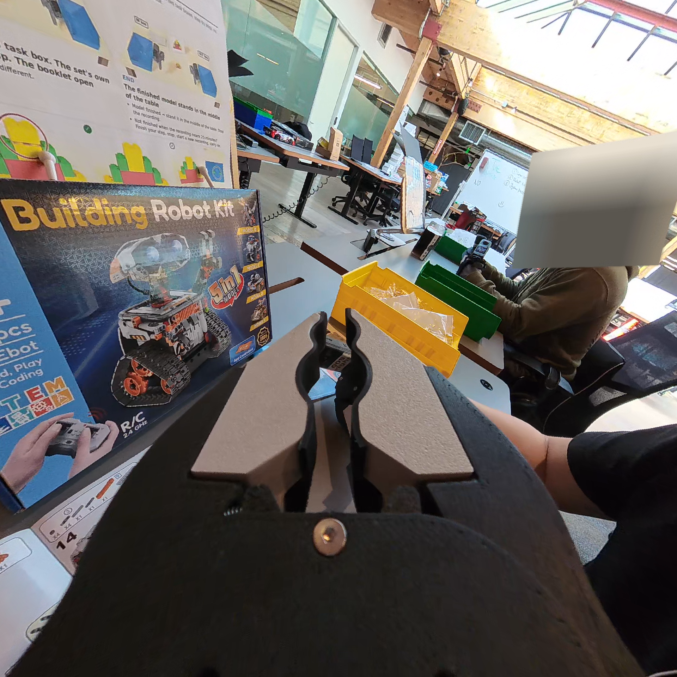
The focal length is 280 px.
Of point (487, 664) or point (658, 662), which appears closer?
point (487, 664)

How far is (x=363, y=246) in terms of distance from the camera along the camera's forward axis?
1189 millimetres

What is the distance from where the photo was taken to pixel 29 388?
0.20 m

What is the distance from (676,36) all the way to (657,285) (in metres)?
3.61

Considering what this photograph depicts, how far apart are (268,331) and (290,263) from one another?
383mm

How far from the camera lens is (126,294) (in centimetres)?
24.8

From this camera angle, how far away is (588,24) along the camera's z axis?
174.52 inches

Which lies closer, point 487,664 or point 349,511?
point 487,664

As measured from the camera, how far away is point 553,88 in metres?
4.35

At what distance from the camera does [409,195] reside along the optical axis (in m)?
1.29

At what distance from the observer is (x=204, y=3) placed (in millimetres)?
321

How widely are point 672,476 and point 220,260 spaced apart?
20.75 inches

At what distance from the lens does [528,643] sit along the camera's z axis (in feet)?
0.13

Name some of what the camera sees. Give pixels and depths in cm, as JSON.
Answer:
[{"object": "open instruction booklet", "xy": [55, 542], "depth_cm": 22.1}, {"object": "green bin", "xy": [458, 297], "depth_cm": 86.5}, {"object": "blue robot-kit box", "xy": [128, 311], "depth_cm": 25.3}, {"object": "yellow bin", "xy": [399, 326], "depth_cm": 57.7}, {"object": "printed poster", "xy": [110, 91], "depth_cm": 26.7}, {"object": "seated person", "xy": [549, 322], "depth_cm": 96.3}]

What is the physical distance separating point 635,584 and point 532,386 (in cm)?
89.0

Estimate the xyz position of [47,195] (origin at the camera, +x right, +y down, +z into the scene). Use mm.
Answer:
(-196, -97, 192)

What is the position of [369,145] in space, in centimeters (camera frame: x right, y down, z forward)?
(51.6, -327.3, 480.7)

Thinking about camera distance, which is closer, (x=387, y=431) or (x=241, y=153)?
(x=387, y=431)
